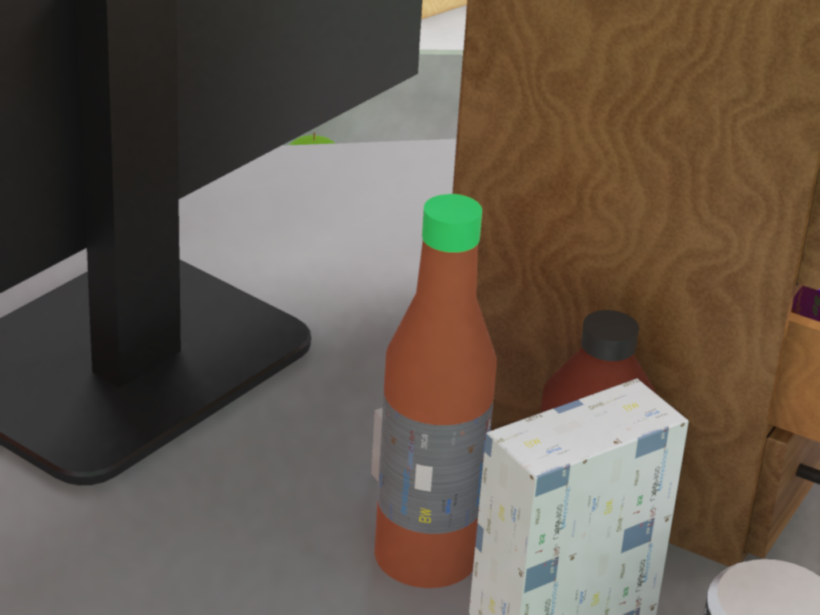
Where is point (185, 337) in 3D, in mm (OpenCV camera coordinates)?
(-147, 20, 1272)

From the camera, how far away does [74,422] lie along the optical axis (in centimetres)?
119.0

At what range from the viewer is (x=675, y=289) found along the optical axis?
105.4 centimetres

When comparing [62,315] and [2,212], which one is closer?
[2,212]

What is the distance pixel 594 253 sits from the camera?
1.07 m

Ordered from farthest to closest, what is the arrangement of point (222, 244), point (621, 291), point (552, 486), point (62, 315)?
point (222, 244), point (62, 315), point (621, 291), point (552, 486)

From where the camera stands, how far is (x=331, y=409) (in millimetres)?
1232

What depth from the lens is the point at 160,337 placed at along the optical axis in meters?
1.24

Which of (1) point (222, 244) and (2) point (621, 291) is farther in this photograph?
(1) point (222, 244)

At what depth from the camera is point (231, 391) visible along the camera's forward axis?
48.29 inches

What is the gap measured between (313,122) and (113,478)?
0.30 meters

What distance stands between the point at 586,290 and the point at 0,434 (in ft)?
1.21

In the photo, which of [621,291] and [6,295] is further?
[6,295]

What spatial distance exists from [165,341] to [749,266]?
1.319 feet

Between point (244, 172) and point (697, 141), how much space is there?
54.8 cm

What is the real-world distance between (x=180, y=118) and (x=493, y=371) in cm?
29.7

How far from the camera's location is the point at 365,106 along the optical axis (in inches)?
94.84

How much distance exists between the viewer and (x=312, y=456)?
119.1cm

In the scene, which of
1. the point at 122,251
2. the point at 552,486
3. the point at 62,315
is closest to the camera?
the point at 552,486

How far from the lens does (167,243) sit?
1.20 m

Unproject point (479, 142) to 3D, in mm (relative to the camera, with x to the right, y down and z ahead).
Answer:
(38, -92, 1076)

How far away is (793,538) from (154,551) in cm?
37.5

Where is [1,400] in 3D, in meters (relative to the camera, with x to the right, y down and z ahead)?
(-0.253, 0.058, 1.204)
